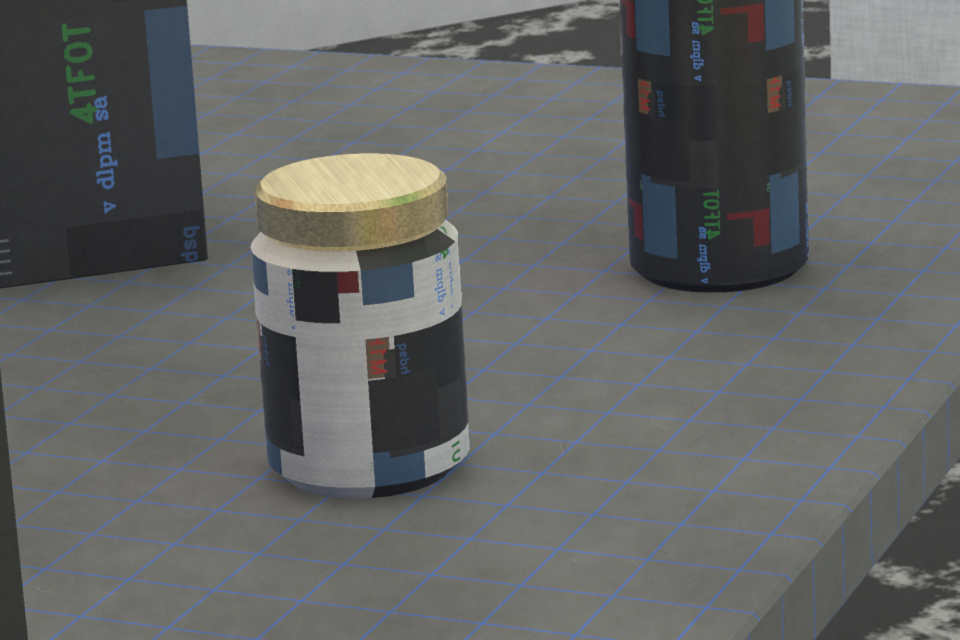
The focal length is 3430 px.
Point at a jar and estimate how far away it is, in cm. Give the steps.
Location: (360, 325)
Edges: (348, 154), (371, 497)
Apparent size = √((371 - 348)² + (497 - 154)²) = 344 px
True size ≈ 10.9 cm
Depth = focal length × true size / apparent size = 3430 × 10.9 / 344 = 108.7 cm
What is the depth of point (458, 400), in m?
1.070
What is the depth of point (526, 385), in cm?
115.8
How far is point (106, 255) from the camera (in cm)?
130.0
